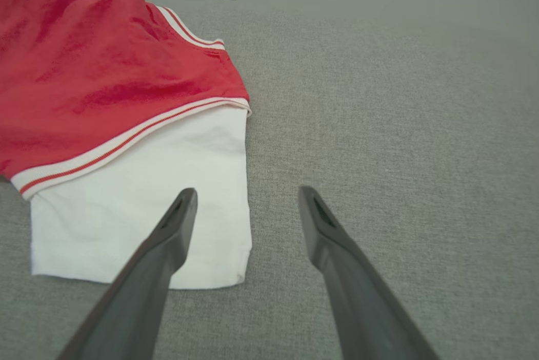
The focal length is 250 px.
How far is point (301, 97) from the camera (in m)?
0.213
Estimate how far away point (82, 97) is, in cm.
20.0
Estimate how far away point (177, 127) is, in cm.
18.1
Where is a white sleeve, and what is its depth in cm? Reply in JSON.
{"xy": [140, 206], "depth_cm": 15.8}
